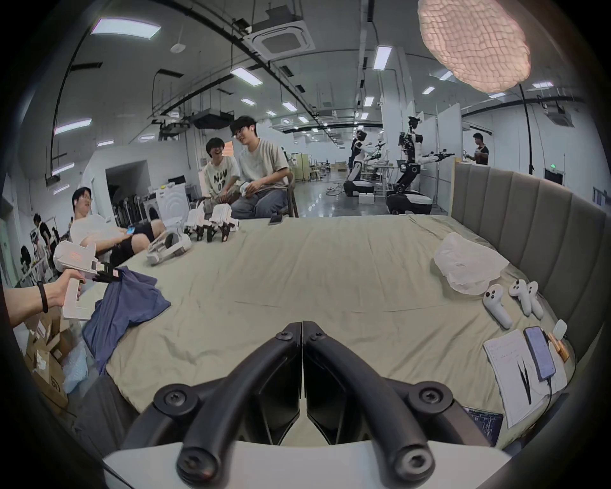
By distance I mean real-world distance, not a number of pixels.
Operator: Please give distance of point (197, 130) from point (177, 230). No need to be exact.
Robot: It comes to 781 centimetres.
Operator: Point (455, 186) to point (395, 115), how far? No need to be exact.
Robot: Just about 541 centimetres.
Operator: Estimate how far from the lens point (305, 261) is. No need to be exact.
Robot: Its depth is about 61 centimetres.
Operator: What's the distance from my viewpoint to point (177, 230)? No need to be exact.
Robot: That's 82 centimetres.
Operator: Next: point (455, 186) or point (197, 130), which is closer to the camera?
Robot: point (455, 186)
